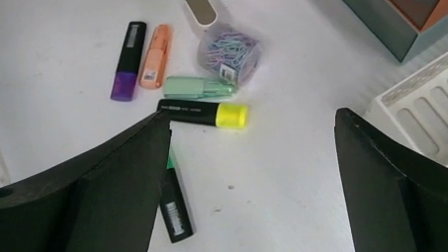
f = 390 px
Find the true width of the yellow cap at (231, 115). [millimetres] 34mm.
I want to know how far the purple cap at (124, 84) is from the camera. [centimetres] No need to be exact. 46cm.
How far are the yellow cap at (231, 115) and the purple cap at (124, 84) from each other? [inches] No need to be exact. 5in.
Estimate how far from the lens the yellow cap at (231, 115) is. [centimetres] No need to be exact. 43cm.
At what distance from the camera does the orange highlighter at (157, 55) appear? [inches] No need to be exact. 19in.
